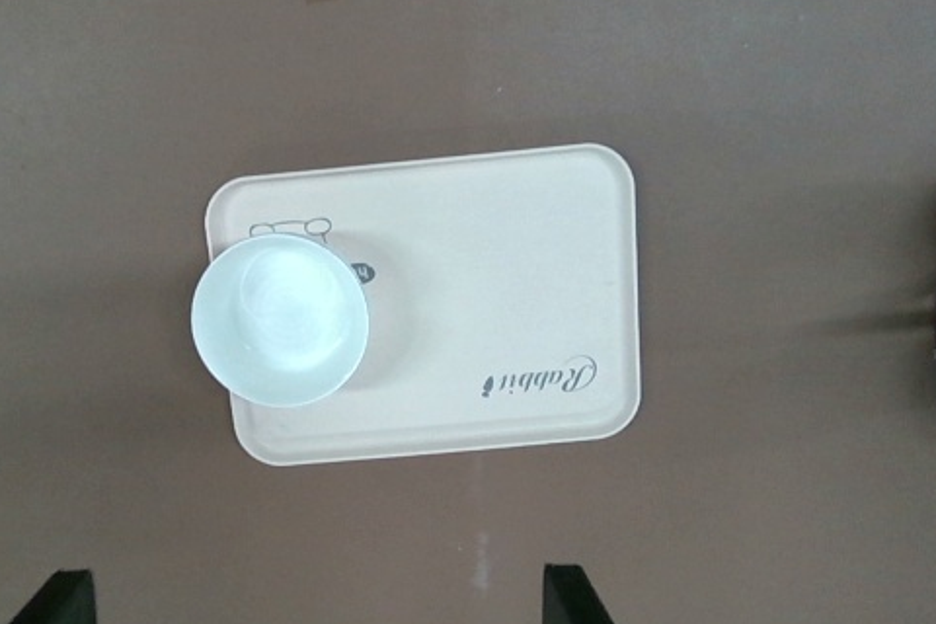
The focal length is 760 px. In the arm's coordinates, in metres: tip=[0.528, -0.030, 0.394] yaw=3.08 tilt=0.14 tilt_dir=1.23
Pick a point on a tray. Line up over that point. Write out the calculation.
Tray: at (523, 268)
Going straight down, the gripper lands at: (378, 257)
Offset right in the image: about 0.106 m
Offset up in the image: about -0.010 m
Image right, in the arm's axes = (cos(yaw), sin(yaw)) = (cos(3.08), sin(3.08)) = (-0.998, 0.062)
Image up, in the arm's axes = (-sin(yaw), cos(yaw)) = (-0.062, -0.998)
Move = offset right * image right + offset up * image up = 0.106 * (-0.998, 0.062) + (-0.010) * (-0.062, -0.998) = (-0.105, 0.017) m
New position = tip + move = (0.528, -0.030) + (-0.105, 0.017) = (0.423, -0.013) m
Length of the move = sqrt((-0.105)^2 + 0.017^2) = 0.106 m
Already lined up (within 0.02 m)? 0.106 >= 0.02, so no
